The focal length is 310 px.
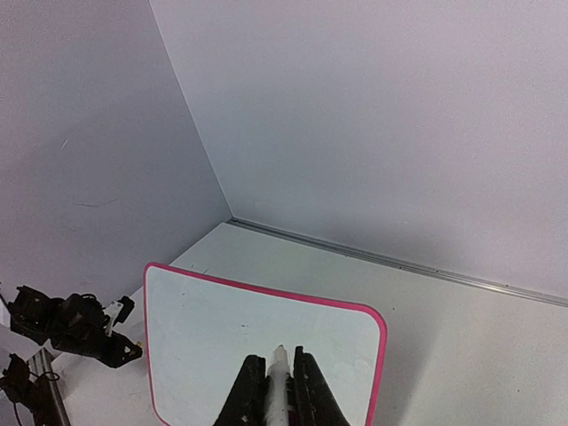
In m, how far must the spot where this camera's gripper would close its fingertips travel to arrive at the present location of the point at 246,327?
0.232

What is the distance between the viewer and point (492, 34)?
288mm

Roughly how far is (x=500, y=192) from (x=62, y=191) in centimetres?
93.6

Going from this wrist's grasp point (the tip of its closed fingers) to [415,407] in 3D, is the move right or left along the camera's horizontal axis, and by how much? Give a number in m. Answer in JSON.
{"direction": "right", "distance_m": 0.196}

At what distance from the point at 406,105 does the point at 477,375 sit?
44.0 centimetres

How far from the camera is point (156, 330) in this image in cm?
40.3

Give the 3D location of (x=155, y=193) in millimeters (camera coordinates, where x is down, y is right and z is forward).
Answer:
(-59, -354, 840)

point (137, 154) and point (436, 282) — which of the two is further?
point (137, 154)

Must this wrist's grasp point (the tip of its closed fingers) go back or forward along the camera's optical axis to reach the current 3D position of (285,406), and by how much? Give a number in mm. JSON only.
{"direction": "back", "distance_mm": 24}

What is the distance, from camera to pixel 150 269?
0.413 m

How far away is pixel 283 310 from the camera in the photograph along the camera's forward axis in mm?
288

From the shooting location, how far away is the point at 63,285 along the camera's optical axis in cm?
66.6

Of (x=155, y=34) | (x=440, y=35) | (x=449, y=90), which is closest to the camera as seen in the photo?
(x=440, y=35)

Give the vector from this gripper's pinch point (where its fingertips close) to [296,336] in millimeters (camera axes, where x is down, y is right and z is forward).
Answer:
(67, 16, 184)

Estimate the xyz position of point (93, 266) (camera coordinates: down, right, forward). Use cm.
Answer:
(14.6, -50.4, 72.7)

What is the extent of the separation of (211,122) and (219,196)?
0.264 m

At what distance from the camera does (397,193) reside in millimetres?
551

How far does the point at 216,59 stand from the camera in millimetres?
671

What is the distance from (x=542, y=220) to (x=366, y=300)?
0.356 meters

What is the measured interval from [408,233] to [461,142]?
227 mm

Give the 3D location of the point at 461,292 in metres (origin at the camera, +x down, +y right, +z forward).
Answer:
(0.148, 0.344, 0.490)

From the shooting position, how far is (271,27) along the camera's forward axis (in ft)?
1.708

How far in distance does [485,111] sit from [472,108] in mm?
21

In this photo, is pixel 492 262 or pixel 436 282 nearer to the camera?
pixel 492 262

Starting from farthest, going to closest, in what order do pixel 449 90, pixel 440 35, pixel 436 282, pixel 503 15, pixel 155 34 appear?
1. pixel 155 34
2. pixel 436 282
3. pixel 449 90
4. pixel 440 35
5. pixel 503 15

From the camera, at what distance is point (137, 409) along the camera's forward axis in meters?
0.462

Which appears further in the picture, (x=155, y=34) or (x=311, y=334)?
(x=155, y=34)
